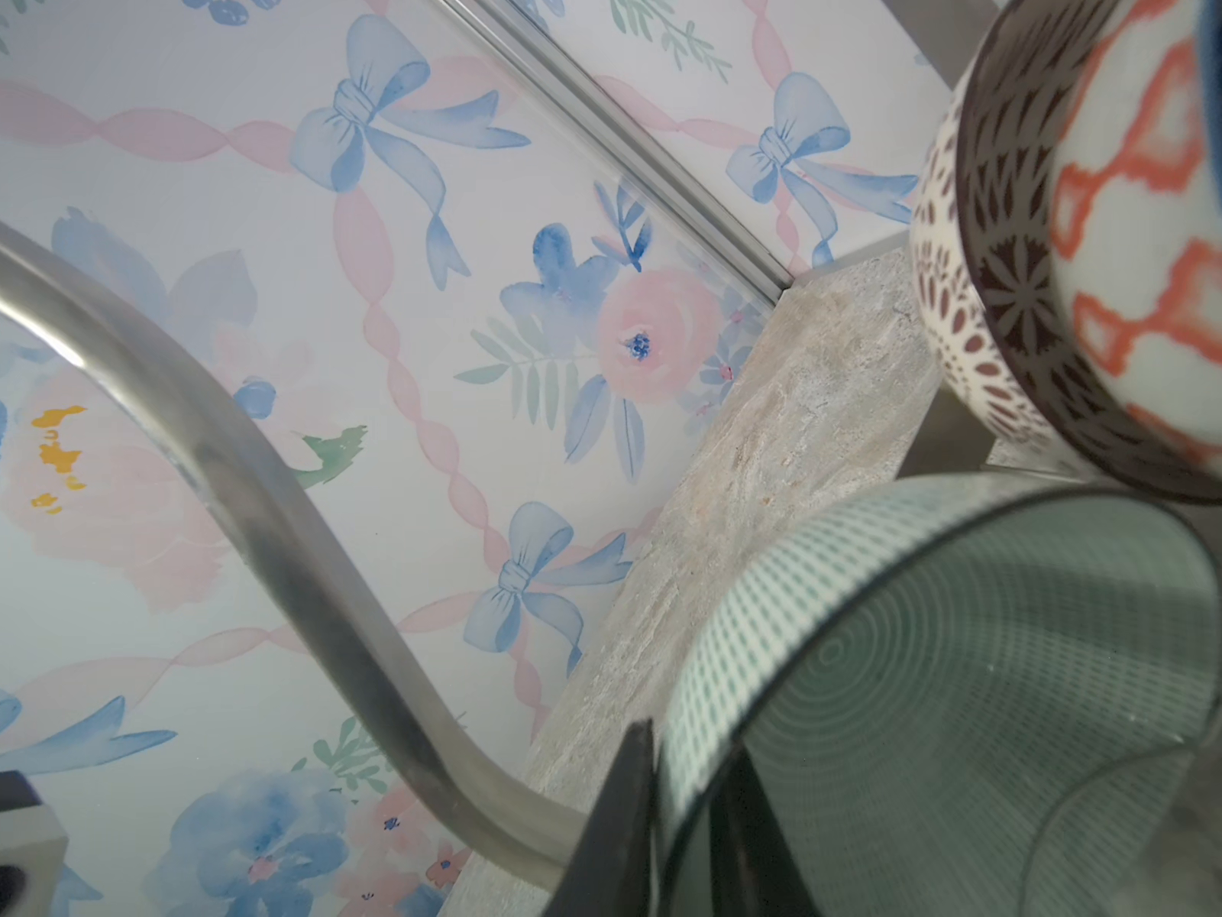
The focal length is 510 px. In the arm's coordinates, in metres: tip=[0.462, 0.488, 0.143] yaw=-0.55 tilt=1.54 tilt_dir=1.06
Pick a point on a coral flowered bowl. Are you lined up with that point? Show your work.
Coral flowered bowl: pixel (1188, 341)
Where the gripper would land, going straight down: below the image
Gap right in the image ≈ 0.098 m
Gap up in the image ≈ 0.013 m
Image right, in the arm's axes = (cos(yaw), sin(yaw)) = (cos(-0.55), sin(-0.55)) = (0.853, -0.523)
Image up, in the arm's axes = (-sin(yaw), cos(yaw)) = (0.523, 0.853)
Move = gap right * image right + gap up * image up = 0.098 * (0.853, -0.523) + 0.013 * (0.523, 0.853) = (0.090, -0.040) m
Goal = tip + move = (0.462, 0.488) + (0.090, -0.040) = (0.552, 0.448) m
Distance to move = sqrt(0.090^2 + (-0.040)^2) = 0.098 m
Lined up (within 0.02 m)? 0.098 >= 0.02, so no
